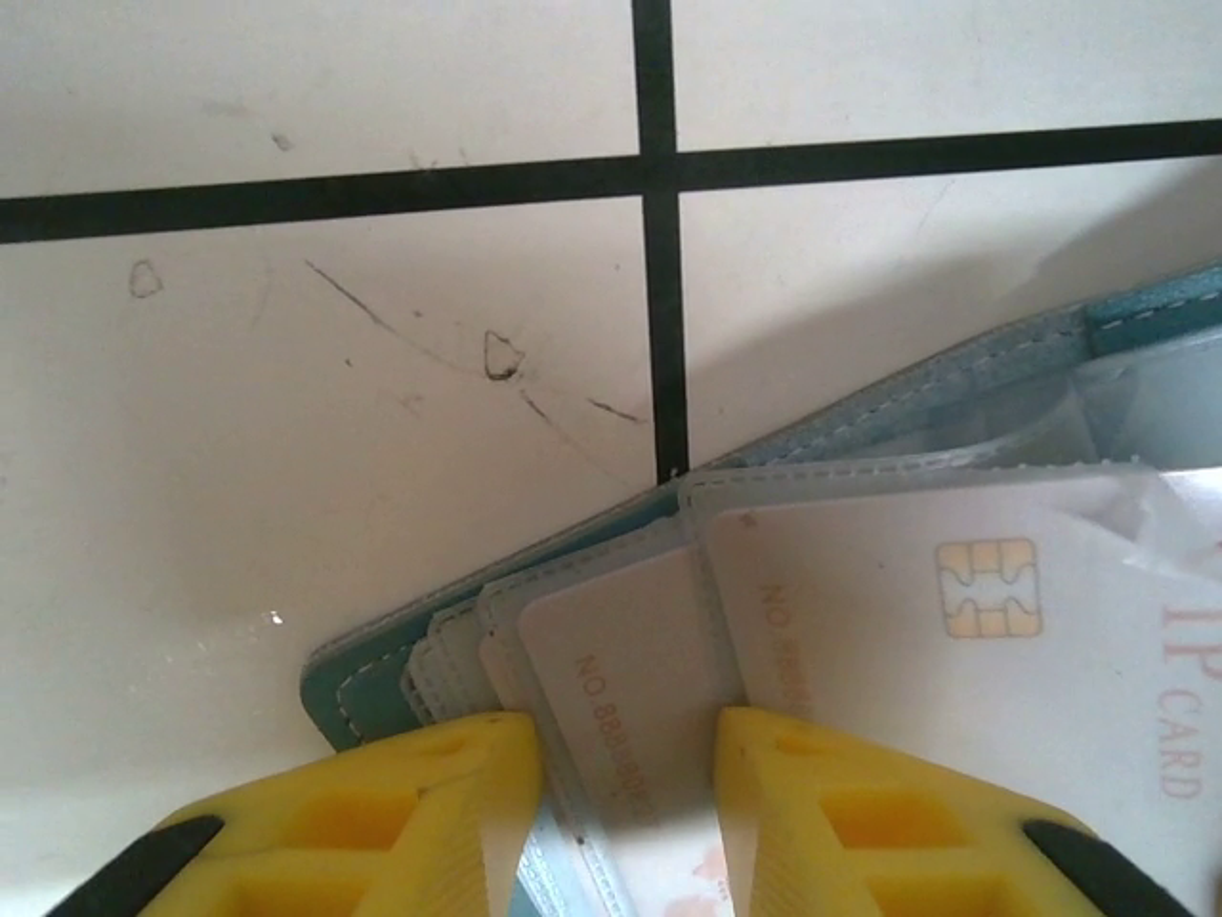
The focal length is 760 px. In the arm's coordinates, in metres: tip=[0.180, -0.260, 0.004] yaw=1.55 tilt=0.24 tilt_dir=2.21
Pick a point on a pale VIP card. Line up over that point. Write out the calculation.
Pale VIP card: pixel (1003, 631)
Where the gripper would land: (618, 738)
Gap right in the image ≈ 0.038 m
Gap up in the image ≈ 0.020 m
Image right, in the arm's axes = (cos(yaw), sin(yaw)) = (cos(1.55), sin(1.55)) = (0.021, 1.000)
Image up, in the arm's axes = (-sin(yaw), cos(yaw)) = (-1.000, 0.021)
Move = gap right · image right + gap up · image up = 0.038 · (0.021, 1.000) + 0.020 · (-1.000, 0.021) = (-0.019, 0.038) m
Target = tip + move = (0.180, -0.260) + (-0.019, 0.038) = (0.161, -0.222) m
Length of the move = √((-0.019)² + 0.038²) = 0.042 m
Lined up already (within 0.02 m)? 0.042 ≥ 0.02, so no
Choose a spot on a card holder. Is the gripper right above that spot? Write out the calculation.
Card holder: pixel (1062, 386)
Where the gripper would land: (618, 738)
Gap right in the image ≈ 0.050 m
Gap up in the image ≈ 0.043 m
Image right, in the arm's axes = (cos(yaw), sin(yaw)) = (cos(1.55), sin(1.55)) = (0.021, 1.000)
Image up, in the arm's axes = (-sin(yaw), cos(yaw)) = (-1.000, 0.021)
Move = gap right · image right + gap up · image up = 0.050 · (0.021, 1.000) + 0.043 · (-1.000, 0.021) = (-0.042, 0.051) m
Target = tip + move = (0.180, -0.260) + (-0.042, 0.051) = (0.138, -0.209) m
Length of the move = √((-0.042)² + 0.051²) = 0.066 m
Lined up (within 0.02 m)? 0.066 ≥ 0.02, so no
